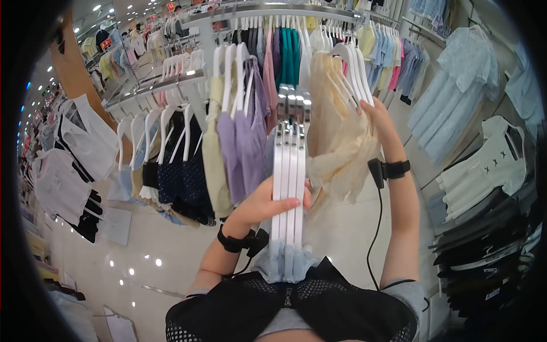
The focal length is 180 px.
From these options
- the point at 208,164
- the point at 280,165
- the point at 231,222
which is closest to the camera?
the point at 280,165

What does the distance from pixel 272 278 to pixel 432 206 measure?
5.553ft

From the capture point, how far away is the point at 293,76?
0.678 m

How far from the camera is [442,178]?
0.916 metres

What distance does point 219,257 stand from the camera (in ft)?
0.996

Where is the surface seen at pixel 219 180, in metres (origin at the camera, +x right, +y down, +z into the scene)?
(-0.139, 0.034, 0.362)

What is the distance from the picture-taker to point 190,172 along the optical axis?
0.463 metres

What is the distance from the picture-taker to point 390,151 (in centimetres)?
32.9

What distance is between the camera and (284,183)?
0.267 meters

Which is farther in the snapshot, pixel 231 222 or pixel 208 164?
pixel 208 164

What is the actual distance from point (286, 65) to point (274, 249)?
2.233 feet

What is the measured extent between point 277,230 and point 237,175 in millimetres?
164

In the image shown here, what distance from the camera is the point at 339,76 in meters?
0.524

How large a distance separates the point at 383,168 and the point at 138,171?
2.431 feet

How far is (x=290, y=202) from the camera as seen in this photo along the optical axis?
26.0 cm

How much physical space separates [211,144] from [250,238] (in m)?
0.204

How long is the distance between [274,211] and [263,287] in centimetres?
13.2

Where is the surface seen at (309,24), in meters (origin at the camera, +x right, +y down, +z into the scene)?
(0.491, -2.640, 2.457)

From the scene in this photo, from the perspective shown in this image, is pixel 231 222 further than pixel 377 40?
No

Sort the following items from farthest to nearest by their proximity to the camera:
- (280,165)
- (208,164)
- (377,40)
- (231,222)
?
(377,40)
(208,164)
(231,222)
(280,165)

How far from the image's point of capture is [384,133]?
1.061 ft

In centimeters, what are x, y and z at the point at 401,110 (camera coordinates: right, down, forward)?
(136.8, -62.4, 160.6)
